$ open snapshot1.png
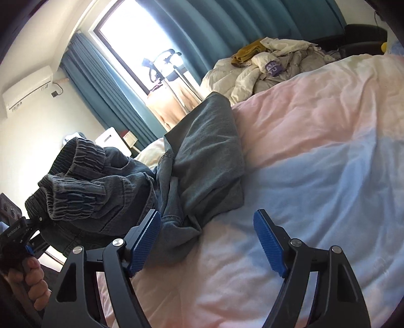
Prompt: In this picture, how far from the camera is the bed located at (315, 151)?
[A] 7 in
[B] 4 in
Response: A

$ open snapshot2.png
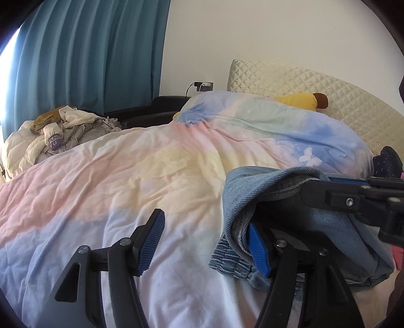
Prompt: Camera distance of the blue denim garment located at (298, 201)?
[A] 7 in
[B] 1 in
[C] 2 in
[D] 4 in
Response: D

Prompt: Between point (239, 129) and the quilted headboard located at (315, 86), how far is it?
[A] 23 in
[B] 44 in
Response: A

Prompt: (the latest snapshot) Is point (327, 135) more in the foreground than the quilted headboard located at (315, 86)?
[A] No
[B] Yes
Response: B

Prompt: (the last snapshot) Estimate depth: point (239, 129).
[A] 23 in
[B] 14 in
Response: A

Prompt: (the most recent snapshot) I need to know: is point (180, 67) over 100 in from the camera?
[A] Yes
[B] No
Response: B

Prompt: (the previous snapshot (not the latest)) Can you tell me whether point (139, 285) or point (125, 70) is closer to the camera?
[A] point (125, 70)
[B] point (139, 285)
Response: B

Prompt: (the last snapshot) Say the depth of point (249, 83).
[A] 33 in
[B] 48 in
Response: A

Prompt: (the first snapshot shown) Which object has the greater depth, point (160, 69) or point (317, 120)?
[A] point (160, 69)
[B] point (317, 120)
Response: A

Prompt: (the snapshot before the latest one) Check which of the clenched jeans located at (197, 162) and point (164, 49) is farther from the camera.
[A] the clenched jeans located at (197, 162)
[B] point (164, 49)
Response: B

